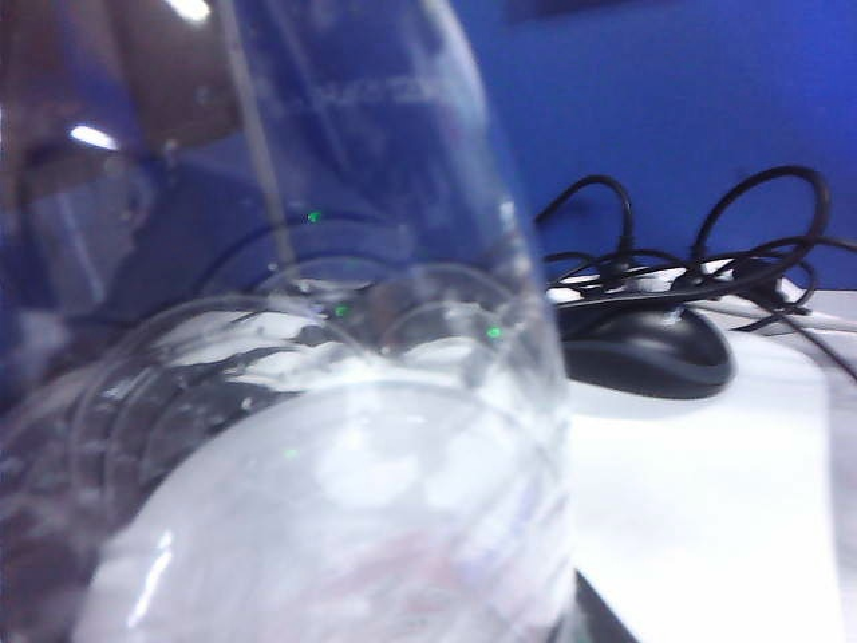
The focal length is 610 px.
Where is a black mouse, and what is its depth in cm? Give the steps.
Location: (656, 351)
Edge pixels: (564, 352), (730, 352)
Apparent size = 730 - 564 = 166 px
True size ~ 7.6 cm
Depth = focal length * true size / apparent size = 610 * 7.6 / 166 = 27.9 cm
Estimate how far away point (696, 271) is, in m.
0.355
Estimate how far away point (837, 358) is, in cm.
28.3
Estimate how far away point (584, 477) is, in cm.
25.7
